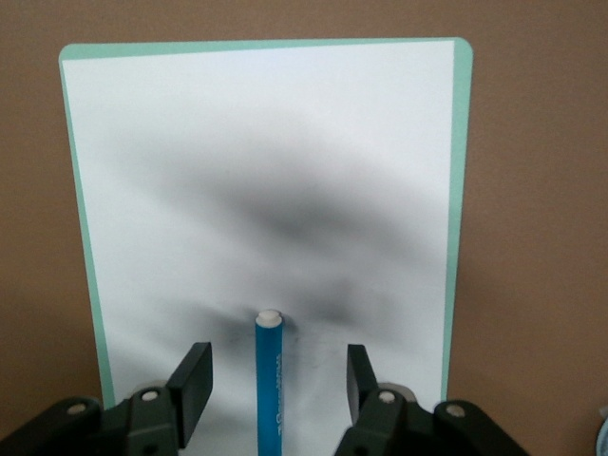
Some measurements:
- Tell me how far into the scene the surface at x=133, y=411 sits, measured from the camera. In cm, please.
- 10.7 cm
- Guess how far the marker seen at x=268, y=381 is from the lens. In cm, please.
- 21.5 cm
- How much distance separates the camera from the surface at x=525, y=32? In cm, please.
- 19.0 cm
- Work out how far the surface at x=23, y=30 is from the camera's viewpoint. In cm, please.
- 19.8 cm
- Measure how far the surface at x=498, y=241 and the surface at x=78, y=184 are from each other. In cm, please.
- 24.6 cm
